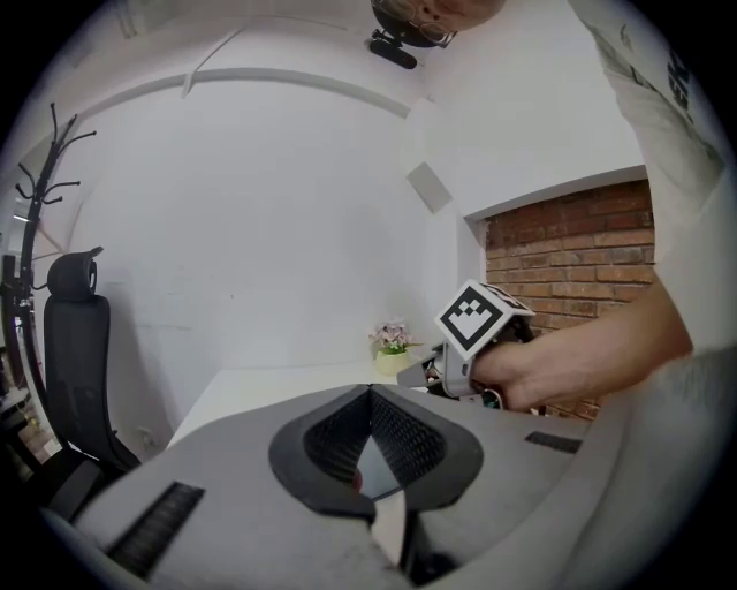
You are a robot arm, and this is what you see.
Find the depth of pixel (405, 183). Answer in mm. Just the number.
810
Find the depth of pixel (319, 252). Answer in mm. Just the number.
636
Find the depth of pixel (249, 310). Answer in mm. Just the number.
533
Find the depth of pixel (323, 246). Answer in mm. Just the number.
642
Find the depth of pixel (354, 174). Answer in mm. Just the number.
693
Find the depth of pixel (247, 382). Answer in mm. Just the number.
441
